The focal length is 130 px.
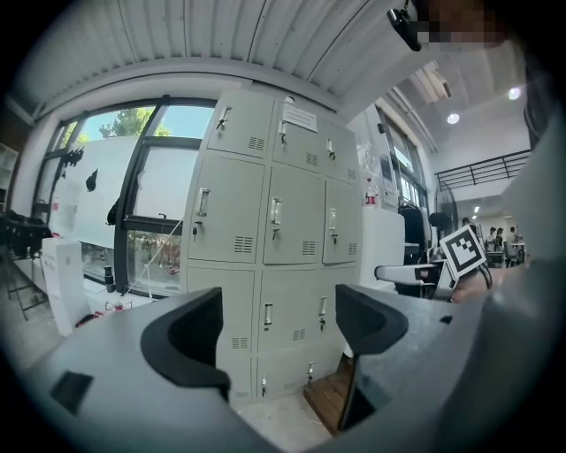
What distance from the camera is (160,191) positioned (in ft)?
3.211

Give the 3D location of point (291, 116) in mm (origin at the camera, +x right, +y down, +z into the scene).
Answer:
(56, -604, 629)

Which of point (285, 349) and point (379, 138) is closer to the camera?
point (285, 349)

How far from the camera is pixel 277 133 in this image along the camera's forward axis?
0.593 metres

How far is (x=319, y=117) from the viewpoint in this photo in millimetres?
706

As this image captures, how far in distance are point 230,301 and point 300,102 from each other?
1.950 m

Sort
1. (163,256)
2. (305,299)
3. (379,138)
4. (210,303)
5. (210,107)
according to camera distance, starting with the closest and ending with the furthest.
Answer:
(210,303) → (305,299) → (163,256) → (210,107) → (379,138)

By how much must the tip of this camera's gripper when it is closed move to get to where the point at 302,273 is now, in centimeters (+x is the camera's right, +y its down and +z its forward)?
(9.0, 17.4, 47.6)

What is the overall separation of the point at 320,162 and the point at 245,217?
0.491 metres

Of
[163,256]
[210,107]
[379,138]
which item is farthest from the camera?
[379,138]

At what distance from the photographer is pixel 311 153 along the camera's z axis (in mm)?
654

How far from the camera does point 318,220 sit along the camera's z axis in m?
0.633

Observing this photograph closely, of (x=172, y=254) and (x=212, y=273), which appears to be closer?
(x=212, y=273)

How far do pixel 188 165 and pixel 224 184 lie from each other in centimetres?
98.4

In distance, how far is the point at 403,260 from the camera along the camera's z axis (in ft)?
2.780

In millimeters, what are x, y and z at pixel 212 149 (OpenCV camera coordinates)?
(-289, -313, 486)

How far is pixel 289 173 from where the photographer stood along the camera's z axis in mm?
598

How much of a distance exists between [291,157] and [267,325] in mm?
786

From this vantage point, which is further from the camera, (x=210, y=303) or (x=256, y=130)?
(x=256, y=130)

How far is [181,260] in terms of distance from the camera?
1.395 ft

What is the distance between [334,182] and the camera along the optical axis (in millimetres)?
691

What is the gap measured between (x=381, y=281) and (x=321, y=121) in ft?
3.587

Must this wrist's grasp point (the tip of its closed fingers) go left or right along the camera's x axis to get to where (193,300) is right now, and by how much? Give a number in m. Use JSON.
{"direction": "left", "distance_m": 0.054}

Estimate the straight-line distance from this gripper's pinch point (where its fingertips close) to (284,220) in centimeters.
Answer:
46.8

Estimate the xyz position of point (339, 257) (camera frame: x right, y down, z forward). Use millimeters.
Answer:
(304, 178, 662)

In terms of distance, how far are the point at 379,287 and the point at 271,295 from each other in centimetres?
69.6

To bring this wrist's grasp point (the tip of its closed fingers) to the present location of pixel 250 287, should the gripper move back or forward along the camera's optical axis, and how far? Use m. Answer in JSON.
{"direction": "forward", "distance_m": 0.395}
